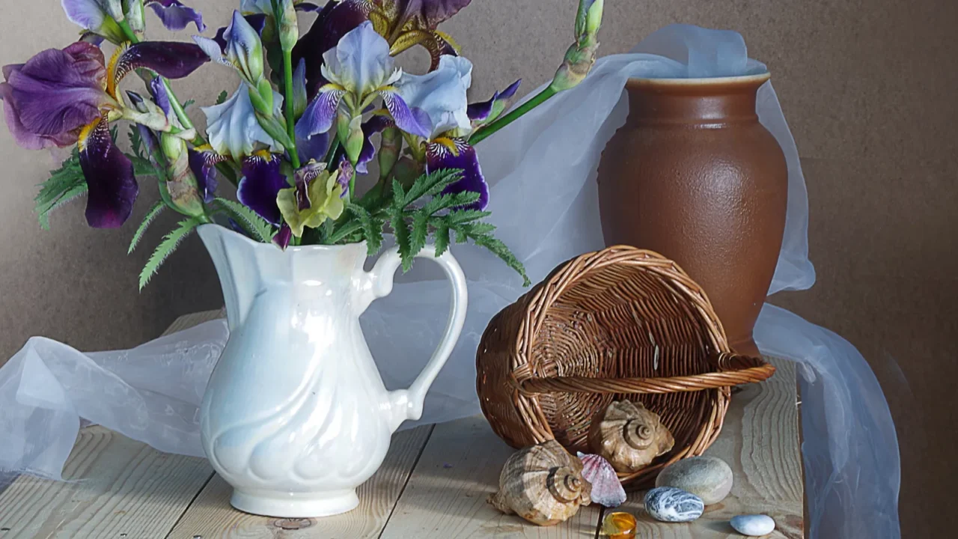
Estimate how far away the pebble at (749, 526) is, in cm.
166.0
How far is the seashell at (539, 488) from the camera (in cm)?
167.6
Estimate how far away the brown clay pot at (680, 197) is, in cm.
195.7
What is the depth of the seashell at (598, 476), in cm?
170.9
